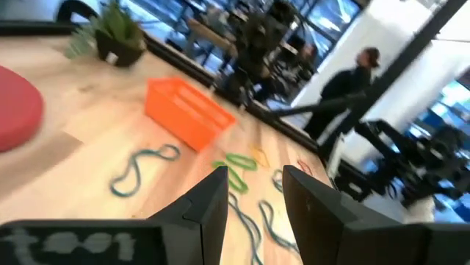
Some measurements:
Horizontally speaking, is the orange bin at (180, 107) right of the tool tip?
no
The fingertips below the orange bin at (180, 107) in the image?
yes
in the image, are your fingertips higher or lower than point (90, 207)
higher
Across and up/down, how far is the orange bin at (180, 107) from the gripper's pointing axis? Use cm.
left by 10.3 centimeters / down by 3.6 centimeters
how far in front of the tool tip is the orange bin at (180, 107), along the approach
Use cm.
about 28.5 centimeters
